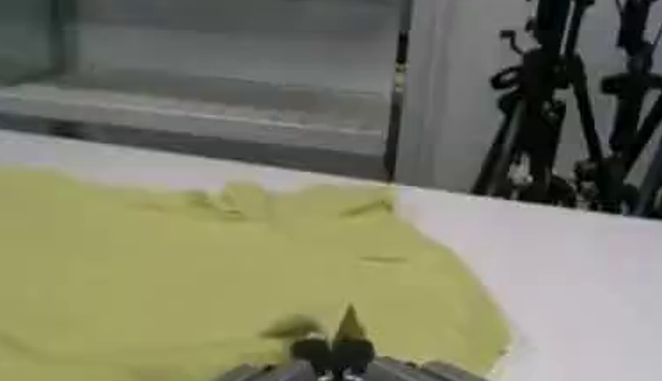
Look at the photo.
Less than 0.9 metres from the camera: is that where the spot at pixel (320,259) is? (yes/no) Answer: yes
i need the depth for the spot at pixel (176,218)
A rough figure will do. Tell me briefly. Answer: Looks like 0.46 metres.
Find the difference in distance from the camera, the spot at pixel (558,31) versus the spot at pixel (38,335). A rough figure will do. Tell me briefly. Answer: By about 0.74 metres.
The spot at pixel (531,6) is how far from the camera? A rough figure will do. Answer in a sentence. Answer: The camera is 1.42 metres from the spot at pixel (531,6).
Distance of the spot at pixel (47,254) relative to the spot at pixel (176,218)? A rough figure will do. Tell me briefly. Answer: Roughly 0.10 metres in a straight line.
